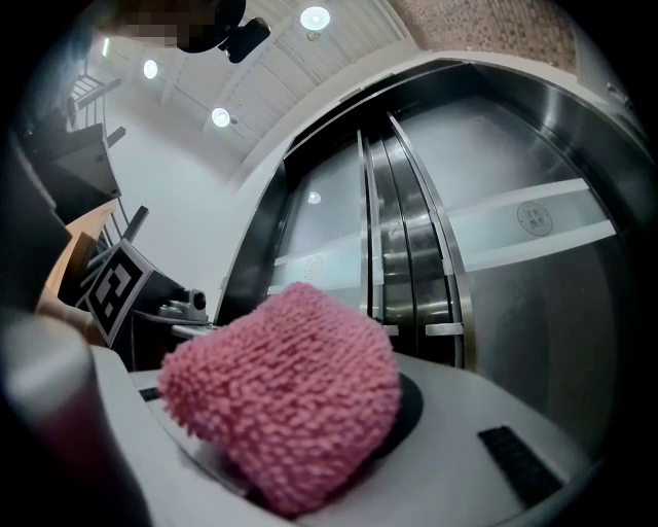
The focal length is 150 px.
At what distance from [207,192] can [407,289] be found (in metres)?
4.81

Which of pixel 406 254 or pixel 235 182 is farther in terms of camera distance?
pixel 235 182

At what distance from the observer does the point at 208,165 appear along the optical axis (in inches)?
129.04

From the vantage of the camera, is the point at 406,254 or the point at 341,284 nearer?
the point at 406,254

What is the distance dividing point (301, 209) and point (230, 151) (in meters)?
5.05

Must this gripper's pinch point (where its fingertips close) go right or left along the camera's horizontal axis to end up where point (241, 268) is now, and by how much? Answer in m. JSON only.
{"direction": "left", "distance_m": 0.544}

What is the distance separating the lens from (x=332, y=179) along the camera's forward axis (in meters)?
0.99

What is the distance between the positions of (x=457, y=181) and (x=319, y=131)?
118.7cm

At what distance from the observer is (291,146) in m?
1.51

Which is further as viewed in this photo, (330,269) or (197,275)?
(197,275)

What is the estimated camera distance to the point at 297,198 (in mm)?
1206

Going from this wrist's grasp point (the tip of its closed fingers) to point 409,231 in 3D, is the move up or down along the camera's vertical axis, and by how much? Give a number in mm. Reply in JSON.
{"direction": "up", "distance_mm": 162}

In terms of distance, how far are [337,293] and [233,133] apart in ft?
18.48

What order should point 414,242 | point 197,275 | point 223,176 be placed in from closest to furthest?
point 414,242
point 197,275
point 223,176

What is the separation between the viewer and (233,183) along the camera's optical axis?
3852 mm

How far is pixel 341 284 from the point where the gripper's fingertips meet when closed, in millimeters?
500

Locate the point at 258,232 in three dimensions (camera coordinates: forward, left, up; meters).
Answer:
(1.045, 0.501, 0.220)

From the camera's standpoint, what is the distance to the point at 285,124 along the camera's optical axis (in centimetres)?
297.9

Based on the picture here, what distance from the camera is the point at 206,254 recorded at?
3.02 meters

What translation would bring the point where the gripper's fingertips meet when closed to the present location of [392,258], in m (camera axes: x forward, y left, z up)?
(0.386, -0.219, 0.066)

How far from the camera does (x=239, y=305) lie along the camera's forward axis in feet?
2.76

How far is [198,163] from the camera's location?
10.051 ft

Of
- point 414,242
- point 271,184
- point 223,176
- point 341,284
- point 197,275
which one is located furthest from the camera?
point 223,176

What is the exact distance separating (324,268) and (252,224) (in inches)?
26.55

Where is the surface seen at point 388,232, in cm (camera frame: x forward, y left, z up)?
(54.2, -21.9, 11.3)

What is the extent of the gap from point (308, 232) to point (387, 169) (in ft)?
1.79

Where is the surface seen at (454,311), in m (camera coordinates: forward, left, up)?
(0.318, -0.320, -0.123)
